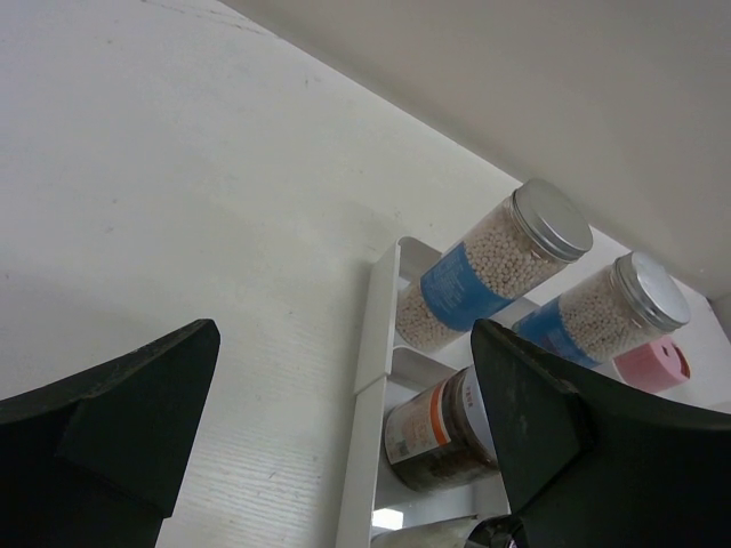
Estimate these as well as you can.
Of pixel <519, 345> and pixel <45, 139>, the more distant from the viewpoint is pixel <45, 139>.
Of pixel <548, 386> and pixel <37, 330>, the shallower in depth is pixel <548, 386>.
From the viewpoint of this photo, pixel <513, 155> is 67 cm away.
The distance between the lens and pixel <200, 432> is 25 cm.
